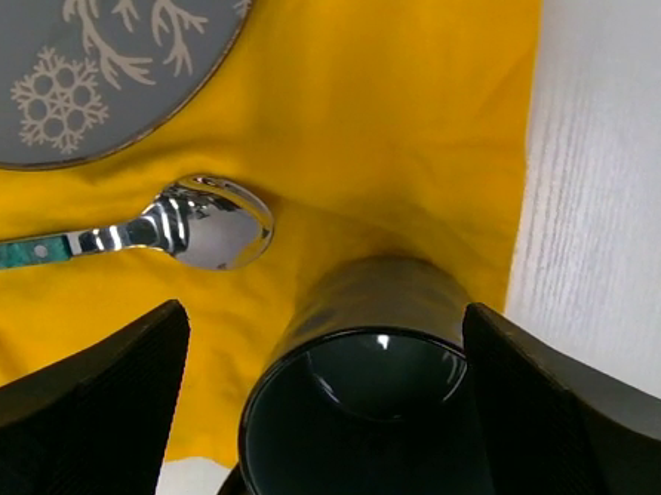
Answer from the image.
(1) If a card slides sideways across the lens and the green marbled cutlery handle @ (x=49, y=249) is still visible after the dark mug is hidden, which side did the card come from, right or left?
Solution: right
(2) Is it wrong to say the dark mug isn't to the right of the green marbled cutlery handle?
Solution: yes
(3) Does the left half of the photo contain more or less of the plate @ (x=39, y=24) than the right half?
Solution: more
